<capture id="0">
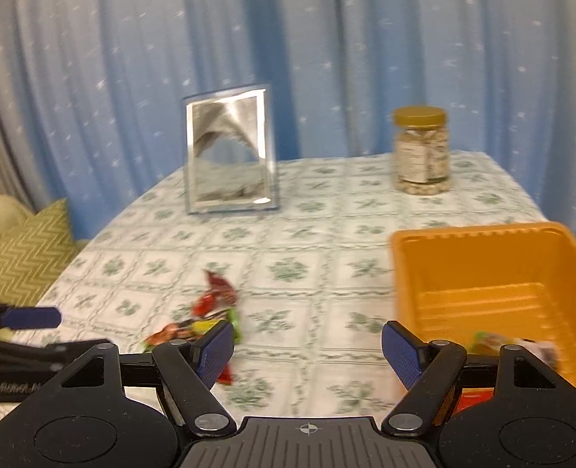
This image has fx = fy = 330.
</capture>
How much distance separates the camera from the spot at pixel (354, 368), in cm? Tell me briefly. Maybe 26.5 cm.
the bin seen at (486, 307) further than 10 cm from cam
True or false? True
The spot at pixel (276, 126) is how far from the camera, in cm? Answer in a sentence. It's roughly 80.6 cm from the lens.
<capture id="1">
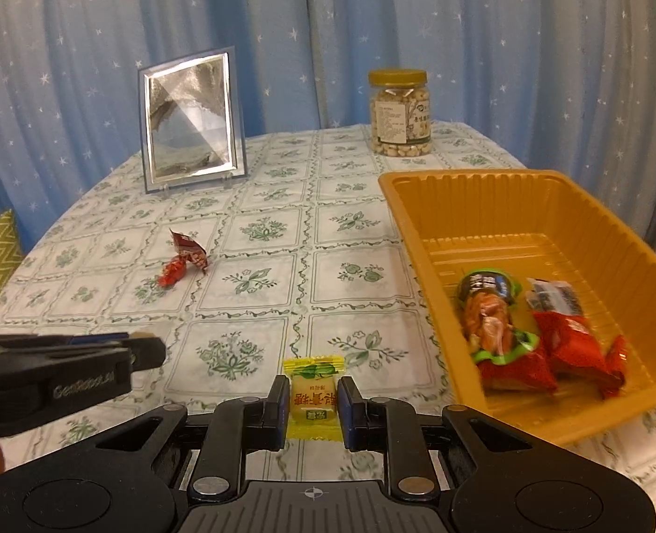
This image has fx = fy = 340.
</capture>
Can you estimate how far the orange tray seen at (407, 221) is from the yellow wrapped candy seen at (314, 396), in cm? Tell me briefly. approx 15.6 cm
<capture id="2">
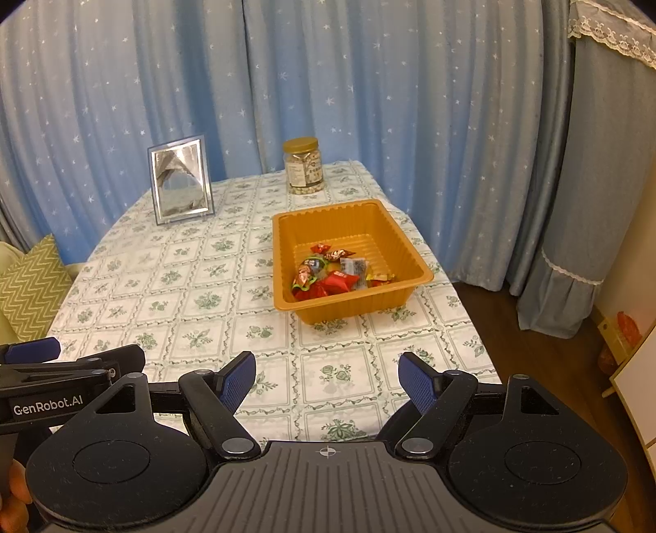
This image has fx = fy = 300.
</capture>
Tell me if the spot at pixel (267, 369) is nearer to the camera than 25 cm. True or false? False
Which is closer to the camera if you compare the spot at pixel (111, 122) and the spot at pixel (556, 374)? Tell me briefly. Should be the spot at pixel (111, 122).
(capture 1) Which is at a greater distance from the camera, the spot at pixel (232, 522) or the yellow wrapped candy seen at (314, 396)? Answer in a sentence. The yellow wrapped candy seen at (314, 396), it's more distant.
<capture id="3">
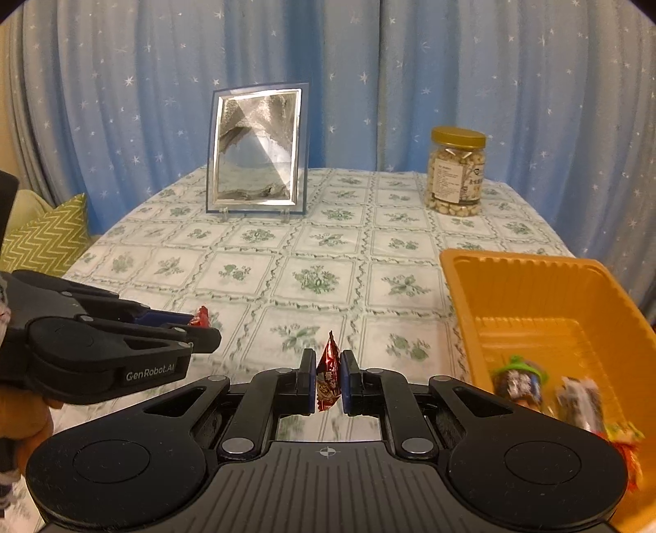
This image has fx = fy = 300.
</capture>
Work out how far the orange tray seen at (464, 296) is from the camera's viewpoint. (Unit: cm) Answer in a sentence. Its depth is about 21.6 cm.
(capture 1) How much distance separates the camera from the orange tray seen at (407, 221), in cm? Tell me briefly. Roughly 24.6 cm.
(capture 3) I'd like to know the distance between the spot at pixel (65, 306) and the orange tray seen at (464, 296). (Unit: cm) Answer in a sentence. They're about 25.9 cm apart.
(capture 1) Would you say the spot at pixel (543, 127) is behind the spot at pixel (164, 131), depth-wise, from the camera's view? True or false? True
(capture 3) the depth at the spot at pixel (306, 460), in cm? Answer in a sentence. That's 5.2 cm.
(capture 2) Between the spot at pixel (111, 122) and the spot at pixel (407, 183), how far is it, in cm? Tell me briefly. roughly 115.5 cm
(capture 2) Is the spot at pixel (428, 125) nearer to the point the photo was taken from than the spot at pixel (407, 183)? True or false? True
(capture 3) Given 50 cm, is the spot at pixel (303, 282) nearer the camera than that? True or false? True
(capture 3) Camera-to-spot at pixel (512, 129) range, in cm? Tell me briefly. 55.8 cm, roughly.
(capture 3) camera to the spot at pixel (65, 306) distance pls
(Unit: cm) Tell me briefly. 11.7 cm from the camera.
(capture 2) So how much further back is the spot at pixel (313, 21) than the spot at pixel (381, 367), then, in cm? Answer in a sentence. The spot at pixel (313, 21) is farther by 32.4 cm.
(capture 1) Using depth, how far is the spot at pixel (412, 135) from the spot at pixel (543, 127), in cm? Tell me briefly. Close to 52.8 cm.
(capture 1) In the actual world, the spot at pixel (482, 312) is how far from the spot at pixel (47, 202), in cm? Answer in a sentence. I get 124.9 cm.
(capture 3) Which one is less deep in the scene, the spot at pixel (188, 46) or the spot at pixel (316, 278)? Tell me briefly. The spot at pixel (316, 278), it seems.
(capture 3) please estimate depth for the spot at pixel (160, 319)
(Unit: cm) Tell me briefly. Estimated at 18.0 cm.
